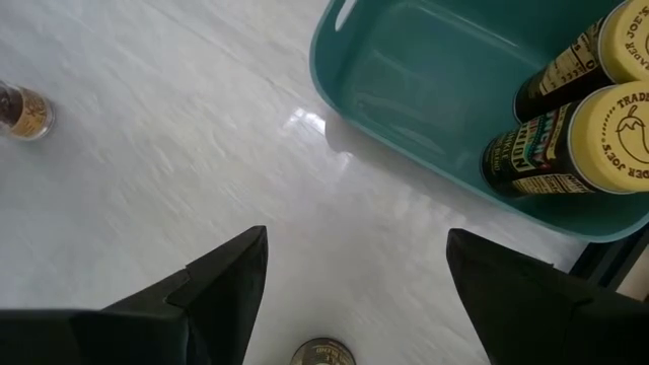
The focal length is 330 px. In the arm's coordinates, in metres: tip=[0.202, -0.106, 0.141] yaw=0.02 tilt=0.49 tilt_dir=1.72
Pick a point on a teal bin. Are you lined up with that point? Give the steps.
Teal bin: pixel (424, 62)
Going straight down, the gripper lands at: (355, 230)
Offset right in the picture ≈ 0.055 m
Offset up in the picture ≈ 0.132 m
Picture right, in the arm's axes = (cos(yaw), sin(yaw)) = (cos(0.02), sin(0.02)) = (1.000, 0.020)
Picture up, in the arm's axes = (-sin(yaw), cos(yaw)) = (-0.020, 1.000)
Move = offset right * picture right + offset up * picture up = 0.055 * (1.000, 0.020) + 0.132 * (-0.020, 1.000) = (0.052, 0.133) m
Goal = tip + move = (0.202, -0.106) + (0.052, 0.133) = (0.254, 0.027) m
Length of the move = sqrt(0.052^2 + 0.133^2) = 0.143 m
Lined up (within 0.02 m)? 0.143 >= 0.02, so no
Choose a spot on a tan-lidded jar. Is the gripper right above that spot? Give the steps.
Tan-lidded jar: pixel (602, 61)
Going straight down, the gripper lands at: (355, 230)
Offset right in the picture ≈ 0.122 m
Offset up in the picture ≈ 0.087 m
Picture right, in the arm's axes = (cos(yaw), sin(yaw)) = (cos(0.02), sin(0.02)) = (1.000, 0.020)
Picture up, in the arm's axes = (-sin(yaw), cos(yaw)) = (-0.020, 1.000)
Move = offset right * picture right + offset up * picture up = 0.122 * (1.000, 0.020) + 0.087 * (-0.020, 1.000) = (0.120, 0.089) m
Goal = tip + move = (0.202, -0.106) + (0.120, 0.089) = (0.322, -0.017) m
Length of the move = sqrt(0.120^2 + 0.089^2) = 0.149 m
Lined up (within 0.02 m)? 0.149 >= 0.02, so no
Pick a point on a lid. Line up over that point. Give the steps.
Lid: pixel (609, 127)
Going straight down, the gripper lands at: (355, 230)
Offset right in the picture ≈ 0.109 m
Offset up in the picture ≈ 0.048 m
Picture right, in the arm's axes = (cos(yaw), sin(yaw)) = (cos(0.02), sin(0.02)) = (1.000, 0.020)
Picture up, in the arm's axes = (-sin(yaw), cos(yaw)) = (-0.020, 1.000)
Move = offset right * picture right + offset up * picture up = 0.109 * (1.000, 0.020) + 0.048 * (-0.020, 1.000) = (0.108, 0.050) m
Goal = tip + move = (0.202, -0.106) + (0.108, 0.050) = (0.310, -0.056) m
Length of the move = sqrt(0.108^2 + 0.050^2) = 0.119 m
Lined up already (within 0.02 m)? 0.119 >= 0.02, so no
